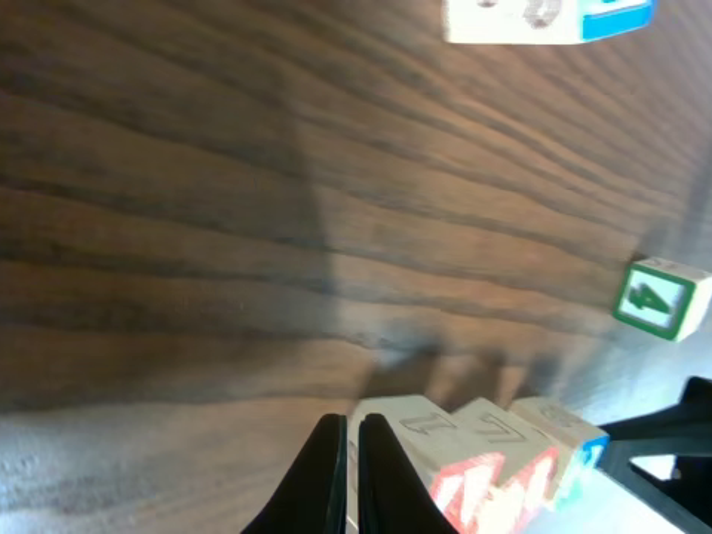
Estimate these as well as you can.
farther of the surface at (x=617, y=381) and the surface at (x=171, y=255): The surface at (x=617, y=381).
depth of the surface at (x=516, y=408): 195 mm.
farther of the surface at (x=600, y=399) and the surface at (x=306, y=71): The surface at (x=600, y=399).
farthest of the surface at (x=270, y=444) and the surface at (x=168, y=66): The surface at (x=270, y=444).
